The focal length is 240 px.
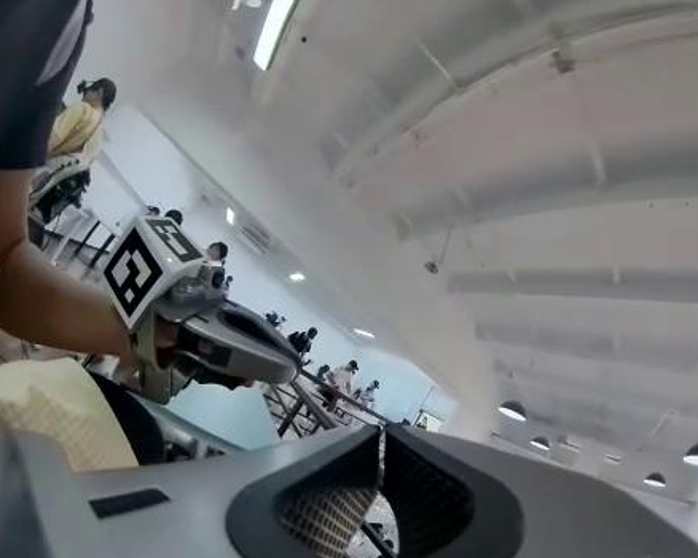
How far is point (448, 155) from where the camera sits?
242.7 cm

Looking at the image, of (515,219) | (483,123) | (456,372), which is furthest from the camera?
(456,372)

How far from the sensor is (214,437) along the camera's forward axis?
0.841 meters

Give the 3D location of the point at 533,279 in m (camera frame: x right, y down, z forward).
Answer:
(2.775, -0.051, 3.024)

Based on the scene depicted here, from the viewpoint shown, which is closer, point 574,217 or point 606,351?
point 574,217

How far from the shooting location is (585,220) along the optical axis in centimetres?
183.6

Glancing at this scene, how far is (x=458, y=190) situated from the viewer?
269.0cm

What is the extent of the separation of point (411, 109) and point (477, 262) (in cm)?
250.1

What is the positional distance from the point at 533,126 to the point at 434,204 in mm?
1670

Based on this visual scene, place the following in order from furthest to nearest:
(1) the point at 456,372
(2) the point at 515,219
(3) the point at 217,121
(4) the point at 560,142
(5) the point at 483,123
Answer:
1. (1) the point at 456,372
2. (3) the point at 217,121
3. (2) the point at 515,219
4. (5) the point at 483,123
5. (4) the point at 560,142

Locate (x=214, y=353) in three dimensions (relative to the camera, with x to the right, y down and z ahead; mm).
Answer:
(-115, 59, 188)

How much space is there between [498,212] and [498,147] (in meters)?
0.779

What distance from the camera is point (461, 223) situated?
9.581 feet

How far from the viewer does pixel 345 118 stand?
2.722 m

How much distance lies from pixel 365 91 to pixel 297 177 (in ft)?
5.069

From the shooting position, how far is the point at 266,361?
0.206 metres

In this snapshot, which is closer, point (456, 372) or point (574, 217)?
point (574, 217)

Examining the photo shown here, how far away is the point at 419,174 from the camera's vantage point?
2.908m

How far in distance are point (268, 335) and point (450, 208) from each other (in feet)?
10.777

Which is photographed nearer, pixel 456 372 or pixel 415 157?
pixel 415 157

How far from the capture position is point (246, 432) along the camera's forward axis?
1.044m

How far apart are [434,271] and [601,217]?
79.66 inches

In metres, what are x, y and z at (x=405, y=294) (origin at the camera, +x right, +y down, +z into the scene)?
(1.016, 0.265, 4.249)
